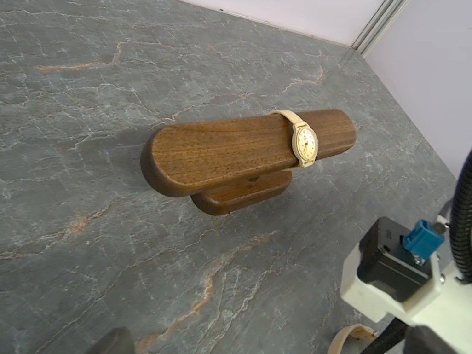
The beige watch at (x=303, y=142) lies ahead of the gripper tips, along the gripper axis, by 21.2 cm.
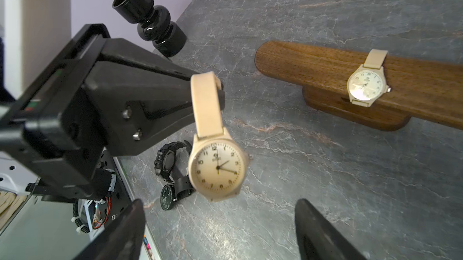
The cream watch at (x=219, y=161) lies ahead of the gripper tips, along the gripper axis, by 1.4 cm.
